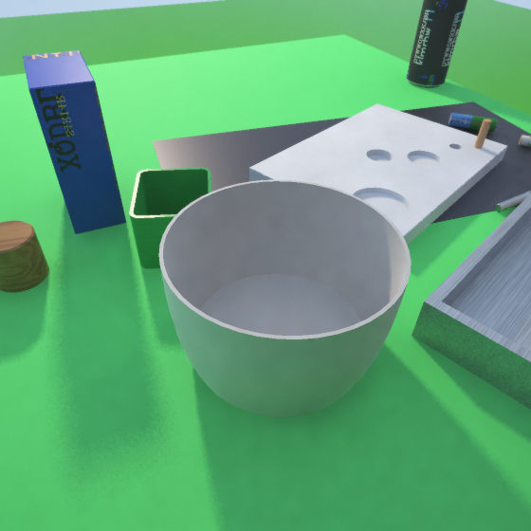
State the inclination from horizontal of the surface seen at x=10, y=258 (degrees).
About 90°.
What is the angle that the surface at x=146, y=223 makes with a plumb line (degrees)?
About 0°.
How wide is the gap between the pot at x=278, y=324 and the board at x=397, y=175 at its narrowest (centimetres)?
About 6 centimeters.
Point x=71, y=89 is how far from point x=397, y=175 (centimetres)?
About 27 centimeters.
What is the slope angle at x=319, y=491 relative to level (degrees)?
About 0°.
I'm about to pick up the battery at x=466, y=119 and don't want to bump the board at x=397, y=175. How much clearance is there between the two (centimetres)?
About 4 centimeters.
